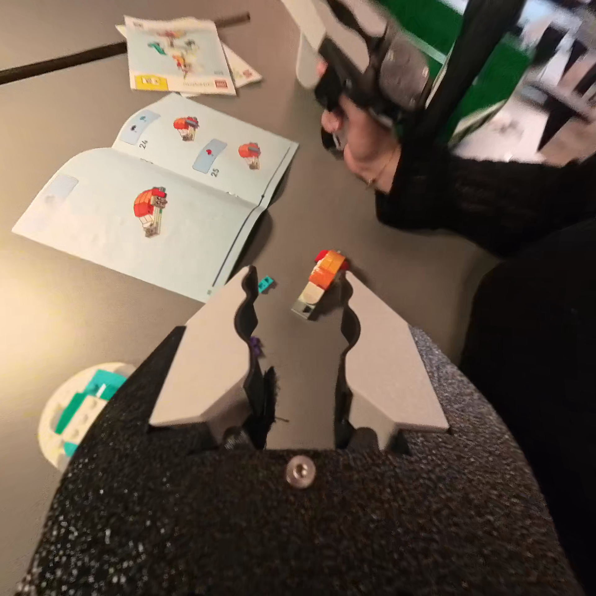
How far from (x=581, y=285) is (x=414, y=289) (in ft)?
0.387

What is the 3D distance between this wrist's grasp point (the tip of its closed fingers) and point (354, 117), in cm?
19.3

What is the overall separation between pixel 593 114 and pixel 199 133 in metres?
1.143

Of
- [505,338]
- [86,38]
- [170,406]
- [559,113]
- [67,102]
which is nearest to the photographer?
[170,406]

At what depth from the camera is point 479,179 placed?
273 mm

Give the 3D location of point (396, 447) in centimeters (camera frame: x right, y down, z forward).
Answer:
(2.5, 3.8, 6.4)

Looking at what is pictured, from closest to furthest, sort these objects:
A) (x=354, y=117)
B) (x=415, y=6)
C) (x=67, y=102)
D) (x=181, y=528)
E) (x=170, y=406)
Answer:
(x=181, y=528), (x=170, y=406), (x=354, y=117), (x=67, y=102), (x=415, y=6)

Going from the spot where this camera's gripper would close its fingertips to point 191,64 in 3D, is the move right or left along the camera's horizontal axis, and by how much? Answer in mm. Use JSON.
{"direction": "left", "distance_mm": 149}

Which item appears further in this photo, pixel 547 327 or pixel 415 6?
pixel 415 6

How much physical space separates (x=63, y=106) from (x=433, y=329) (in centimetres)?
45.6

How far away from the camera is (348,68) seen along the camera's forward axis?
208 mm

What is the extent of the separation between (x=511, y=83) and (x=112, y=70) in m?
0.571

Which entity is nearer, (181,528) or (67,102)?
(181,528)

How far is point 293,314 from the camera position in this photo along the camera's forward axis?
0.224 m

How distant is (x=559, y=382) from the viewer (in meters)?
0.168

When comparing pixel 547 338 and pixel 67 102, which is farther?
pixel 67 102

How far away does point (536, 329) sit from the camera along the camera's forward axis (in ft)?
0.641

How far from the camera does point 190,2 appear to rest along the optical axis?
434mm

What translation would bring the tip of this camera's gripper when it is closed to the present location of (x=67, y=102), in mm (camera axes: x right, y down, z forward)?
(-254, -200, 123)

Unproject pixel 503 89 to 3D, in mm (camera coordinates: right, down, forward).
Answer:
(325, -331, 396)

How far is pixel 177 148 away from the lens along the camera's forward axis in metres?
0.269

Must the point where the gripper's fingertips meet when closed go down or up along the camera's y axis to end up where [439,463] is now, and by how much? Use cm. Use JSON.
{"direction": "down", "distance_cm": 5.1}

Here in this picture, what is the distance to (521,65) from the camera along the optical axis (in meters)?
0.372

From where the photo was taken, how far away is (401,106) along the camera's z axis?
22.2cm

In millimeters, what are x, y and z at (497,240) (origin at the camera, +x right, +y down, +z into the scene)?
(242, -69, 302)

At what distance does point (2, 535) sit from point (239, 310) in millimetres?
181

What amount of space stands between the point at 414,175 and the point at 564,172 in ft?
0.498
